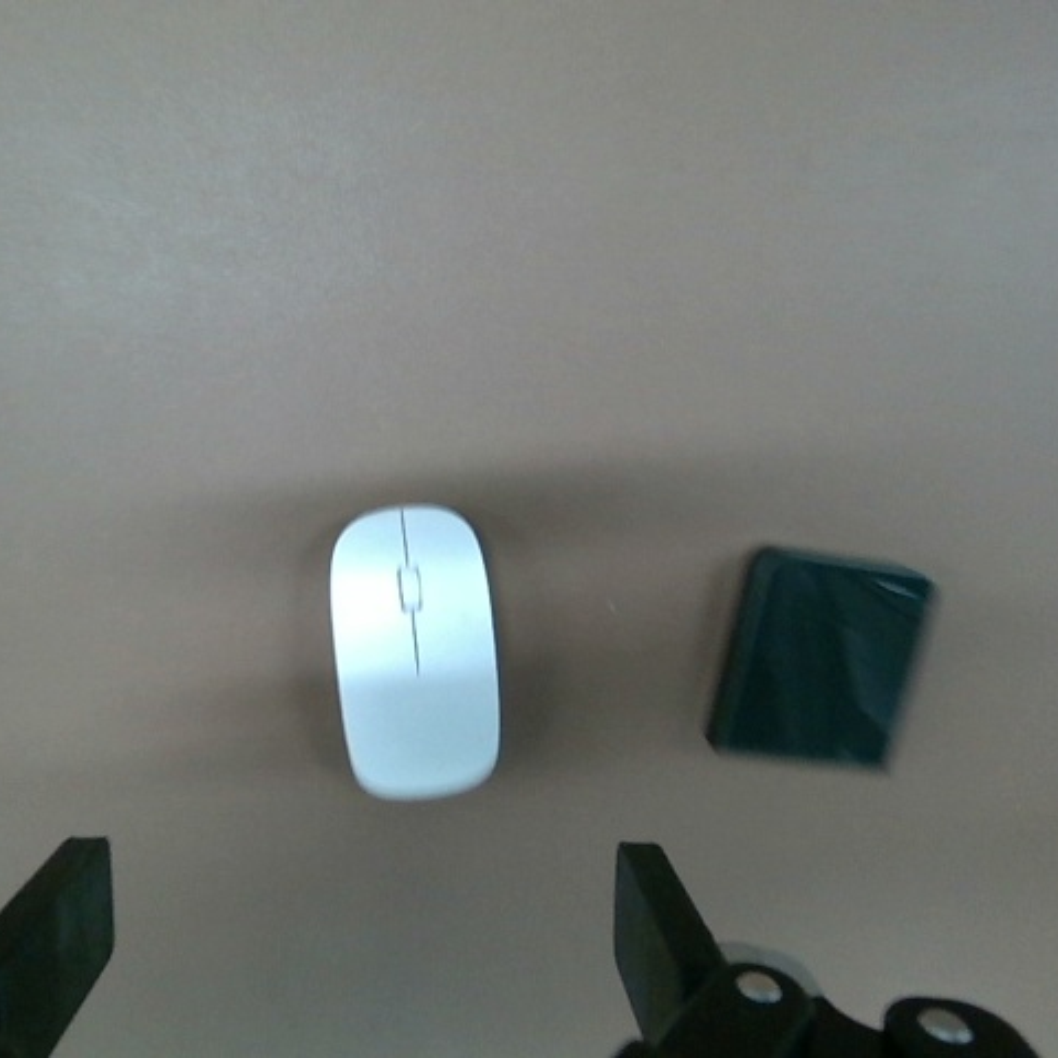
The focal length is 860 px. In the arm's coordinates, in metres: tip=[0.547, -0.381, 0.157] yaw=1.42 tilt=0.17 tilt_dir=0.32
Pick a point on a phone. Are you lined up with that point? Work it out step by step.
Phone: pixel (816, 657)
Going straight down, the gripper lands at: (358, 616)
Offset right in the image ~ 0.179 m
Offset up in the image ~ -0.029 m
Image right, in the arm's axes = (cos(yaw), sin(yaw)) = (cos(1.42), sin(1.42)) = (0.150, 0.989)
Image up, in the arm's axes = (-sin(yaw), cos(yaw)) = (-0.989, 0.150)
Move = offset right * image right + offset up * image up = 0.179 * (0.150, 0.989) + (-0.029) * (-0.989, 0.150) = (0.056, 0.173) m
Goal = tip + move = (0.547, -0.381) + (0.056, 0.173) = (0.603, -0.208) m
Distance to move = sqrt(0.056**2 + 0.173**2) = 0.182 m
Lined up (within 0.02 m)? 0.182 >= 0.02, so no
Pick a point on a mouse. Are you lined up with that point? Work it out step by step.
Mouse: pixel (415, 649)
Going straight down, the gripper lands at: (358, 616)
Offset right in the image ~ 0.020 m
Offset up in the image ~ -0.013 m
Image right, in the arm's axes = (cos(yaw), sin(yaw)) = (cos(1.42), sin(1.42)) = (0.150, 0.989)
Image up, in the arm's axes = (-sin(yaw), cos(yaw)) = (-0.989, 0.150)
Move = offset right * image right + offset up * image up = 0.020 * (0.150, 0.989) + (-0.013) * (-0.989, 0.150) = (0.016, 0.018) m
Goal = tip + move = (0.547, -0.381) + (0.016, 0.018) = (0.563, -0.363) m
Distance to move = sqrt(0.016**2 + 0.018**2) = 0.024 m
Lined up (within 0.02 m)? 0.024 >= 0.02, so no
